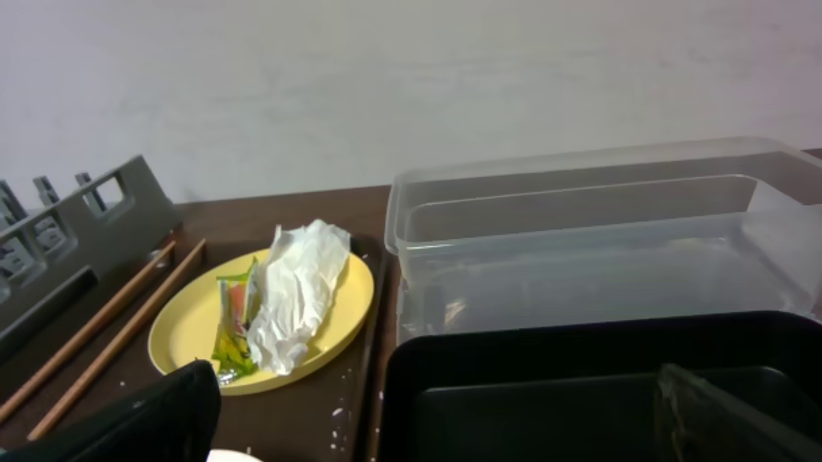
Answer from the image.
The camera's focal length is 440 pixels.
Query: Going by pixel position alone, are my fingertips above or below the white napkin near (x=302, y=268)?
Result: Below
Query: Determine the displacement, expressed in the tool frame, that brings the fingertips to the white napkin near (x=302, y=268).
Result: Left: 11.5 cm; down: 11.4 cm; forward: 27.5 cm
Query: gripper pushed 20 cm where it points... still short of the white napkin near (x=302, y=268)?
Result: Yes
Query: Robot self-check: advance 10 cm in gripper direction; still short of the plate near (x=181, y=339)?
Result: Yes
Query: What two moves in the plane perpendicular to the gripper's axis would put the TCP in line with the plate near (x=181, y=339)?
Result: Left: 20.8 cm; down: 15.5 cm
